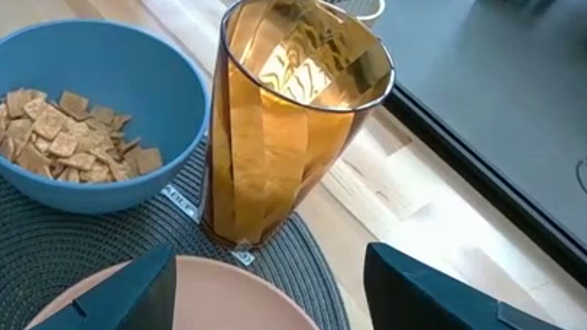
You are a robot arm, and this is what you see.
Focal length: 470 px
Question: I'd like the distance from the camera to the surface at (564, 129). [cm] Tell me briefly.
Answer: The z-distance from the camera to the surface at (564, 129) is 225.1 cm.

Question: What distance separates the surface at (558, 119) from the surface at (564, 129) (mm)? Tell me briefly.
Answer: The estimated distance from the surface at (564, 129) to the surface at (558, 119) is 64 mm.

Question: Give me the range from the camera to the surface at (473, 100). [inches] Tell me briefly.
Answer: The surface at (473, 100) is at a depth of 86.6 in.

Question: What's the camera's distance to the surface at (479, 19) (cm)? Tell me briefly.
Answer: The surface at (479, 19) lies at roughly 273.6 cm from the camera.

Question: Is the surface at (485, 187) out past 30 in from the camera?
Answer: No.

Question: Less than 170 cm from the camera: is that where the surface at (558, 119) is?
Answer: No.

